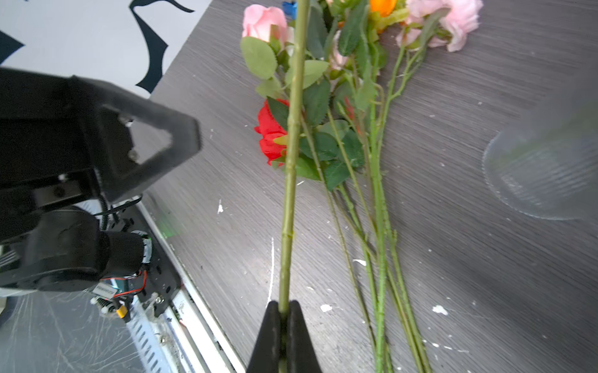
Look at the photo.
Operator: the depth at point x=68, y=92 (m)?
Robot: 0.108 m.
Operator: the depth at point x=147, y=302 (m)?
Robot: 0.302 m.
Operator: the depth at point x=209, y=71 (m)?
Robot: 0.396 m.
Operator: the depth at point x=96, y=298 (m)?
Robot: 0.331 m.
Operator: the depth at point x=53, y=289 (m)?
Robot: 0.220 m.
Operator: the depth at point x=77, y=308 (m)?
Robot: 0.359 m.
